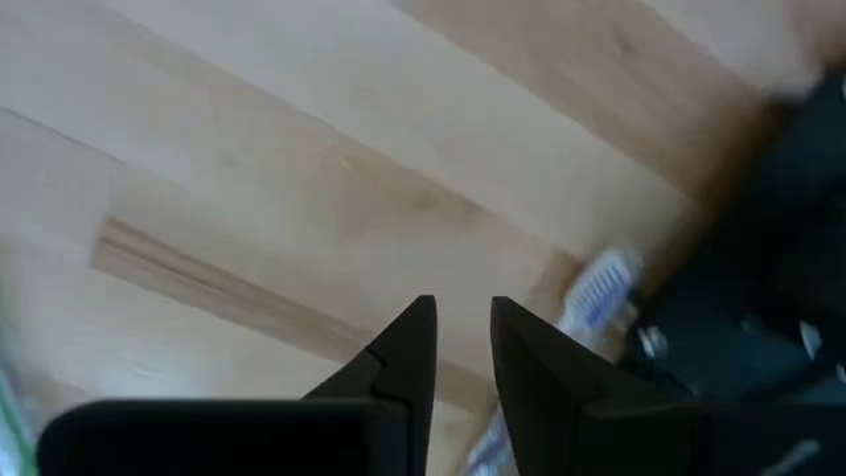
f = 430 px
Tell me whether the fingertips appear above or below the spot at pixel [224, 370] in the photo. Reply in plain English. The fingertips appear above the spot at pixel [224, 370] in the photo.
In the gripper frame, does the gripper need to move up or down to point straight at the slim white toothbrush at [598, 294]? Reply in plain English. It's down in the gripper's frame.
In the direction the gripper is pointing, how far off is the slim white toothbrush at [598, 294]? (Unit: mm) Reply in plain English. Around 62 millimetres forward.
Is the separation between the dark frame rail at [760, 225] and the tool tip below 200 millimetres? yes
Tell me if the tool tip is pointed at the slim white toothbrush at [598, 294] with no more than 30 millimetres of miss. no
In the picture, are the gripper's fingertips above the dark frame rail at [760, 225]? No.
